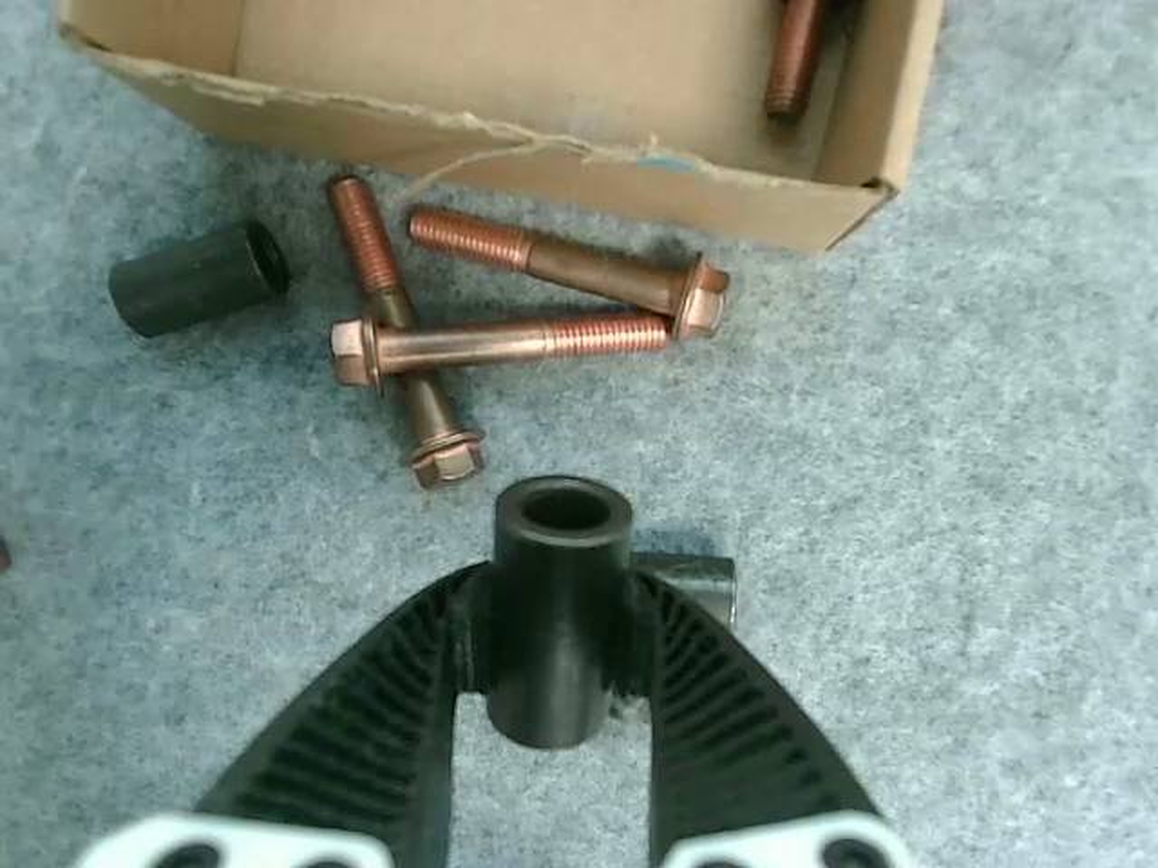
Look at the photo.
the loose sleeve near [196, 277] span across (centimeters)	1.8
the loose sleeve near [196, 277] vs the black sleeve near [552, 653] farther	loose sleeve
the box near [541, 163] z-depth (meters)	0.161
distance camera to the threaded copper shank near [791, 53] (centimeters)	18.6
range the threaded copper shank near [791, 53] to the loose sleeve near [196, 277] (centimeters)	14.4
